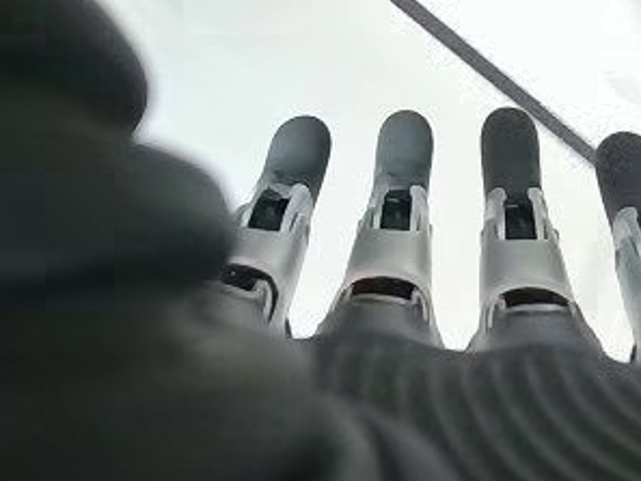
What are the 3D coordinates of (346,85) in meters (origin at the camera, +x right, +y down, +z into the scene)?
(0.017, -0.107, 0.434)

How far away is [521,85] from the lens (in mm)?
584

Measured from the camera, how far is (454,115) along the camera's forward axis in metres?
0.47

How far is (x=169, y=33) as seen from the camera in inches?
15.15

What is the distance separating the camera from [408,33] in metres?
0.52

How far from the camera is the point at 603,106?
55.3 centimetres

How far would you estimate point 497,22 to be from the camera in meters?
0.57

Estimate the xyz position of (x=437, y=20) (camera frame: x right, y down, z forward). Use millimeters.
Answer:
(112, -214, 596)

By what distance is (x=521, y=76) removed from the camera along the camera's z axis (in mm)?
580

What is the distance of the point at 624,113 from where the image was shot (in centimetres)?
54.7

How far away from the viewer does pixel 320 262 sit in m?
0.33

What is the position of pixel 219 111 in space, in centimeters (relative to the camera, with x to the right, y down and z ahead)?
(-5.6, -7.3, 36.2)
